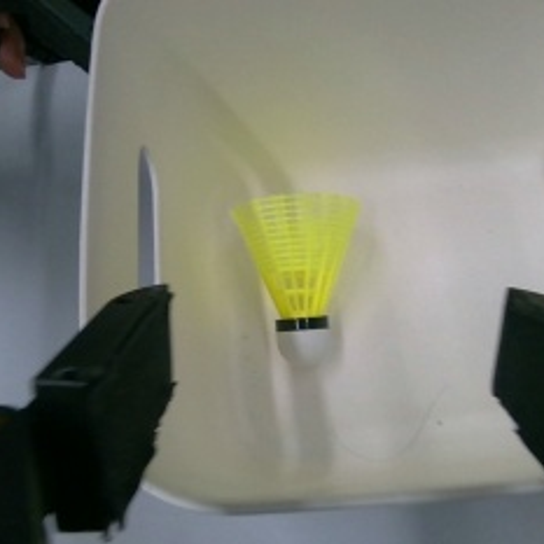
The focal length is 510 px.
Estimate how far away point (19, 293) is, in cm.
29.0
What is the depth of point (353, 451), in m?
0.246
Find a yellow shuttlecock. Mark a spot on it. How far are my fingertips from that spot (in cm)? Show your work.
Where the fingertips would meet: at (324, 309), depth ≈ 11.2 cm
Yellow shuttlecock: at (297, 227), depth ≈ 24.4 cm
Ahead = object depth − fingertip depth = 24.4 − 11.2 = 13.2 cm
Right of the fingertips ≈ -0.2 cm
Down from the fingertips ≈ -3.2 cm
Straight-line distance = √(ahead² + right² + down²) = √(13.2² + (-0.2)² + (-3.2)²) = 13.6 cm
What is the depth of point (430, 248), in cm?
28.5
